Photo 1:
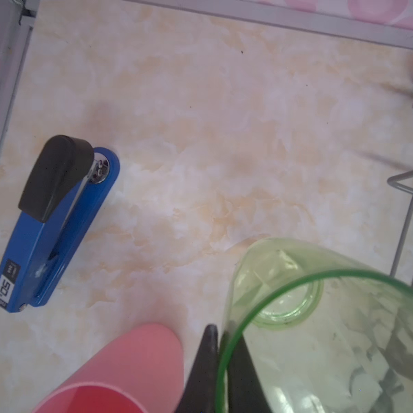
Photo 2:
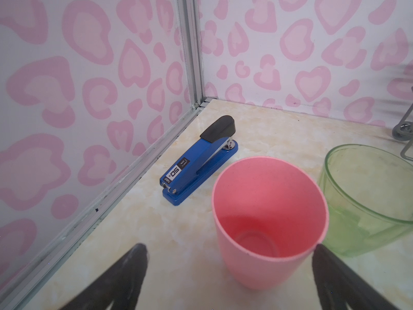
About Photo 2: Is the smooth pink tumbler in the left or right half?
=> Right
